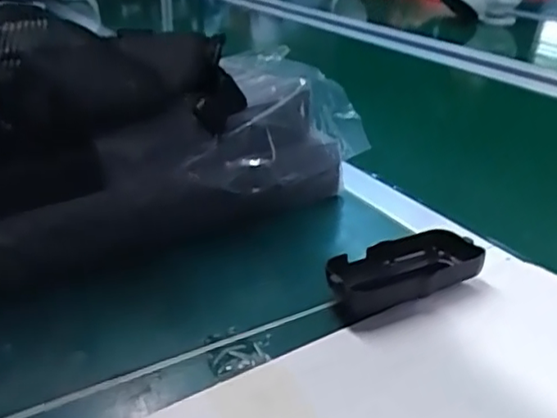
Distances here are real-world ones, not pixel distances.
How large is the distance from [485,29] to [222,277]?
109.3 centimetres

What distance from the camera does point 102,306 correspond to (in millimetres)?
516

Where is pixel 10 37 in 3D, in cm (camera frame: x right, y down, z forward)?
(-18.2, -11.7, 43.6)

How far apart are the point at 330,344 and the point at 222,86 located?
216mm

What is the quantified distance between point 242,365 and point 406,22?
5.380 feet

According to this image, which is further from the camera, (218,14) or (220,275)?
(218,14)

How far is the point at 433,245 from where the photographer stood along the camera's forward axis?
17.93 inches

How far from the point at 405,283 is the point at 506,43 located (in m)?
1.152

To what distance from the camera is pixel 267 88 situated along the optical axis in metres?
0.542

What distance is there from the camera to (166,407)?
343mm

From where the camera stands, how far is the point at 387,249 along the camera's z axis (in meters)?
0.447

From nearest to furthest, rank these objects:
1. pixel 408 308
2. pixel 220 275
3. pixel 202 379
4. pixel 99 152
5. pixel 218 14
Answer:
pixel 202 379, pixel 408 308, pixel 99 152, pixel 220 275, pixel 218 14

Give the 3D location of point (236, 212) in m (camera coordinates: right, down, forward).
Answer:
(-0.035, 0.003, 0.520)

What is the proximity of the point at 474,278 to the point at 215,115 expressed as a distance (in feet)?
0.754

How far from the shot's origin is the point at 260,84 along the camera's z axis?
0.566m

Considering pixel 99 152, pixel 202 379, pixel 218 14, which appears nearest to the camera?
pixel 202 379

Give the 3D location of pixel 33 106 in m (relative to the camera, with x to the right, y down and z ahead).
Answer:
(-0.167, -0.070, 0.435)

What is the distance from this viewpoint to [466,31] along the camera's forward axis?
141.8 cm

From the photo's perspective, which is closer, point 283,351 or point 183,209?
point 283,351

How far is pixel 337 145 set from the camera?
56.7cm

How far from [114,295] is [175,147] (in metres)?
0.129

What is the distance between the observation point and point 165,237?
1.682 ft

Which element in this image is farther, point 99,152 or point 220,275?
point 220,275
